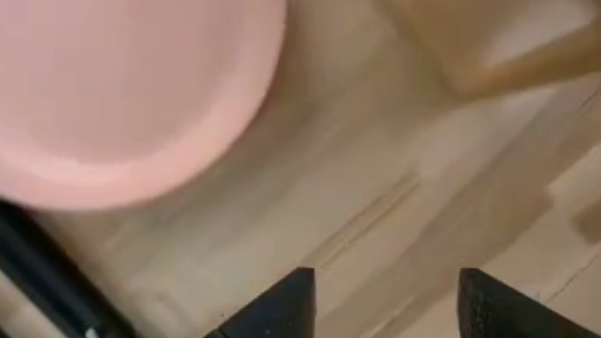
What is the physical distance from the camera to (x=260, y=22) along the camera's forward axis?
0.856 ft

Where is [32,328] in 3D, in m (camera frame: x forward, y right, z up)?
(0.271, -0.143, -0.086)

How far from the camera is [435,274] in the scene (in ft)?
0.86

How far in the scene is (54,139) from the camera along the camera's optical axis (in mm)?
267

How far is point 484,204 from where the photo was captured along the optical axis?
0.26m

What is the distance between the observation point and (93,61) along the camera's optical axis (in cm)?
26.6

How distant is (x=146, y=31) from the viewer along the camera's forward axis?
26.4 cm

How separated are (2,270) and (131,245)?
0.216 ft

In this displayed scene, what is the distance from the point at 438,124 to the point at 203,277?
15.2 centimetres

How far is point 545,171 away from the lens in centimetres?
25.7

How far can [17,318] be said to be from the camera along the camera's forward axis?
272 mm

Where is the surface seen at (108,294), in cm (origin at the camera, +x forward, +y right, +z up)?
(27.4, -10.3, -6.9)

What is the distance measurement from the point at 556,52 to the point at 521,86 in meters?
0.03

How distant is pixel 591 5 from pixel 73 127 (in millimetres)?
278

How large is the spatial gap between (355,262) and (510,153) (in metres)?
0.10

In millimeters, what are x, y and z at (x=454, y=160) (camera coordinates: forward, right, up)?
(260, 83, 4)

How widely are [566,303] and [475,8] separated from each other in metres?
0.17

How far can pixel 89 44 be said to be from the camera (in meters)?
0.27
